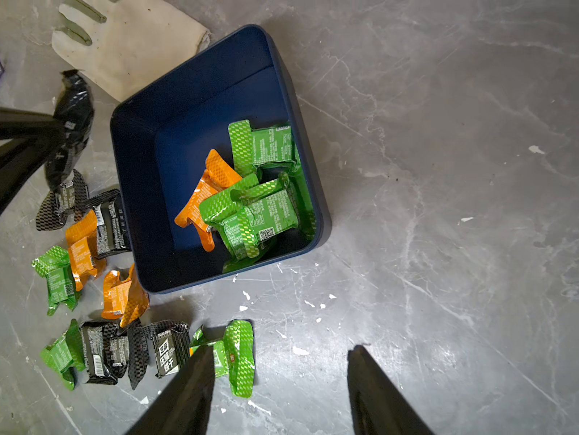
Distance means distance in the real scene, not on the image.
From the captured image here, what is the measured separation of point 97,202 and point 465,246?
41.0 centimetres

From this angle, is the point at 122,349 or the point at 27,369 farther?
the point at 27,369

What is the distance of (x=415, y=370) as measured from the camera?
0.220m

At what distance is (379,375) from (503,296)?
192 mm

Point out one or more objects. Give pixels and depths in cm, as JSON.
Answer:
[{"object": "box", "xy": [208, 68], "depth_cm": 24.1}, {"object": "table", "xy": [448, 189], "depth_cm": 21.9}]

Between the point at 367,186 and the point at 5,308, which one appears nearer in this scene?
the point at 367,186

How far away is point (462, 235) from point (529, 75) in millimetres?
129

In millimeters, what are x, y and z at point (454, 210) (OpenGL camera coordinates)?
(138, 5, -217)

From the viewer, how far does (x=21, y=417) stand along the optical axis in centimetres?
35.4

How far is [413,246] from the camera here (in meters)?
0.223

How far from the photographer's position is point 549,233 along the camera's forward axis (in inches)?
7.92

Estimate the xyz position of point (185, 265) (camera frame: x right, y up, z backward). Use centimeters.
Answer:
(-12.2, -5.2, -27.8)

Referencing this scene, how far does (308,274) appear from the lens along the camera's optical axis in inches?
9.68

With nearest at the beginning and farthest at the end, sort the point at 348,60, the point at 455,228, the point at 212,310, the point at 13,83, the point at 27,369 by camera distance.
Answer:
1. the point at 455,228
2. the point at 348,60
3. the point at 212,310
4. the point at 27,369
5. the point at 13,83

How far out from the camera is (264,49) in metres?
0.238

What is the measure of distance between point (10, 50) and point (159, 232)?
0.454 meters

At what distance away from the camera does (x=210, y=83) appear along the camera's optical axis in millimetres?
258

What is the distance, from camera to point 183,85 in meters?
0.250
